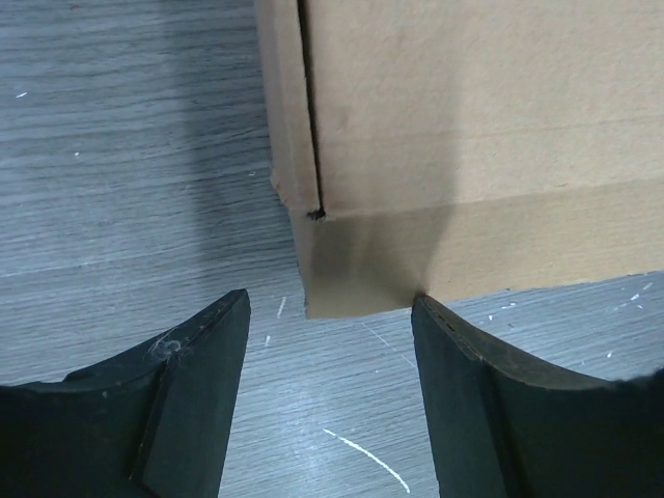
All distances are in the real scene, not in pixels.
1. Let me check the distance from pixel [394, 482] to pixel [191, 347]. Tell me briefly.
About 0.190 meters apart.
2. Tell me the distance from the camera to pixel [380, 166]. Tell me briefly.
The depth is 0.103 meters.
3. Is distance camera to pixel [465, 459] smaller than 0.2 meters?
Yes
4. Give me the range from the camera to pixel [173, 220]. Tell me briefly.
Somewhere near 0.151 meters.
5. What is the distance between pixel [465, 459] and pixel [173, 220], measured point to point? Tell me briefly.
I'd say 0.122 meters.
